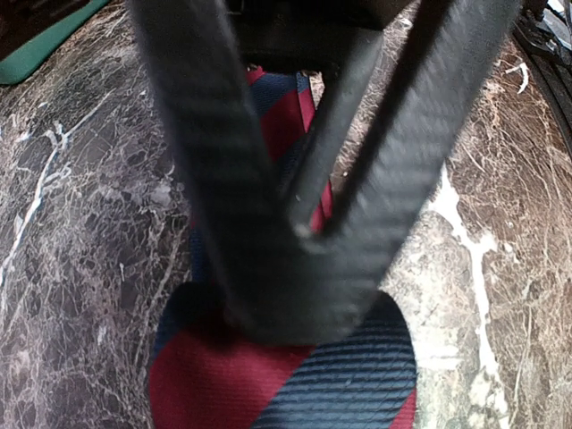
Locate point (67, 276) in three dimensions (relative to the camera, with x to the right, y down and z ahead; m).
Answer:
(-0.099, 0.029, 0.119)

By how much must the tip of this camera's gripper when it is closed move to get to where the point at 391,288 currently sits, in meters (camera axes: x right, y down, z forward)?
(0.042, -0.025, 0.021)

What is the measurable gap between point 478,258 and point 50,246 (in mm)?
205

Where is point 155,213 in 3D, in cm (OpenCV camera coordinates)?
(-5.5, -0.1, 13.1)

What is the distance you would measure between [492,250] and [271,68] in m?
0.12

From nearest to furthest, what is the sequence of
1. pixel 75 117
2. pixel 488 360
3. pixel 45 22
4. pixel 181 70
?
1. pixel 181 70
2. pixel 45 22
3. pixel 488 360
4. pixel 75 117

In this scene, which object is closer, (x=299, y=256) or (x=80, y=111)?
(x=299, y=256)

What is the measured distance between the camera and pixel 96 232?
0.13m

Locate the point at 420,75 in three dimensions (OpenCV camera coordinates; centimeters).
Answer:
(1.7, -1.7, 3.1)

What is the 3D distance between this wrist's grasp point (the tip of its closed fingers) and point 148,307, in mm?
61

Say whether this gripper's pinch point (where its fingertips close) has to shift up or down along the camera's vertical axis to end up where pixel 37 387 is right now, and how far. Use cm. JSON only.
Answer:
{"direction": "down", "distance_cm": 2.6}

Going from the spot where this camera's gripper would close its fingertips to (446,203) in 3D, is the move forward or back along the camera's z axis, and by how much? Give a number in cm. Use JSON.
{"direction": "forward", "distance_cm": 3.5}

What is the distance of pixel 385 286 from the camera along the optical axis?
0.11 m

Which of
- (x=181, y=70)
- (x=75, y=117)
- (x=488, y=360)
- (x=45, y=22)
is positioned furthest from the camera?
(x=75, y=117)

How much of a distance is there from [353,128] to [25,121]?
0.23 m

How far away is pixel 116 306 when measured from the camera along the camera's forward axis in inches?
4.47

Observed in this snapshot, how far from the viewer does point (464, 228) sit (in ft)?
0.40

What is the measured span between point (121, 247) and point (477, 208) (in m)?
0.17

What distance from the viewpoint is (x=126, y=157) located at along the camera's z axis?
0.477 ft

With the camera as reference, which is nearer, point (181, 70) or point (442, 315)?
point (181, 70)

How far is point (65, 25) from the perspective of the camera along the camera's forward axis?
0.20m

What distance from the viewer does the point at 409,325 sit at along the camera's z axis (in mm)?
106

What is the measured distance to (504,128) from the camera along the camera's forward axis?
147mm

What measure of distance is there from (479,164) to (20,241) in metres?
0.25

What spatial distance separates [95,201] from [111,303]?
5.3 centimetres

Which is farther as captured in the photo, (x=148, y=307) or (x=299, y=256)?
(x=148, y=307)

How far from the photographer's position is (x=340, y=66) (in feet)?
0.27
